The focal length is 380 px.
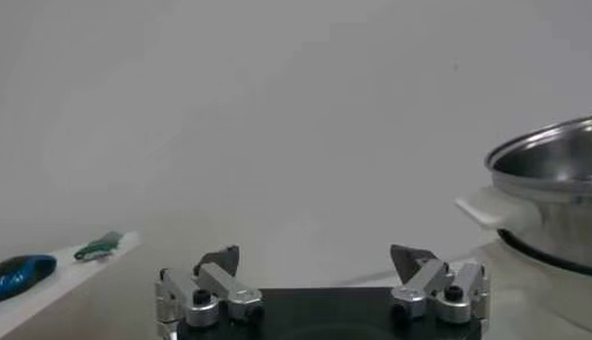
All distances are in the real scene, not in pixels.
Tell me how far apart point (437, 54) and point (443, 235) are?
1.006ft

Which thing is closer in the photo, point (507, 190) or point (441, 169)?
point (507, 190)

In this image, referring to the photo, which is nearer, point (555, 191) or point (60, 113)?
point (555, 191)

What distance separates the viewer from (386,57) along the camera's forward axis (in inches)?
23.97

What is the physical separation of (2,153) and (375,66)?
64.6 cm

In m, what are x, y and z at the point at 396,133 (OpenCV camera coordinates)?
(0.167, -0.061, 0.632)

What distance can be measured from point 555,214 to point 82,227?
0.691 m

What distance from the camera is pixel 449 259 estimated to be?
676 mm

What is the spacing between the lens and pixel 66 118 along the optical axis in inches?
24.87

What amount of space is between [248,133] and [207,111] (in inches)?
2.98

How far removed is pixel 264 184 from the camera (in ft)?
2.139

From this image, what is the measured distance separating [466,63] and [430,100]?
80 mm

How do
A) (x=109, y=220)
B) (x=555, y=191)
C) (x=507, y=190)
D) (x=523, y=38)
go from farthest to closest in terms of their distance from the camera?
1. (x=109, y=220)
2. (x=523, y=38)
3. (x=507, y=190)
4. (x=555, y=191)

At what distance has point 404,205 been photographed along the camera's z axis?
657mm

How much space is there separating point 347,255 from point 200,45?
0.434 meters

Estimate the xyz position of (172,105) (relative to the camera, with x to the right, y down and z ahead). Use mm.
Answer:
(-204, -106, 626)

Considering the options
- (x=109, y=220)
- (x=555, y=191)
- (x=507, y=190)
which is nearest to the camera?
(x=555, y=191)

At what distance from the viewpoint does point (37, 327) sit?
2.317ft

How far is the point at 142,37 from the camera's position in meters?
0.606

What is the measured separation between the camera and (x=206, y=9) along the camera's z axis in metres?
0.598

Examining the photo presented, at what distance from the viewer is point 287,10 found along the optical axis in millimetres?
597

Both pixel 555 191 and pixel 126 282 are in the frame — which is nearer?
pixel 555 191

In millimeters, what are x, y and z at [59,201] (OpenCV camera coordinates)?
(-413, 55, 659)
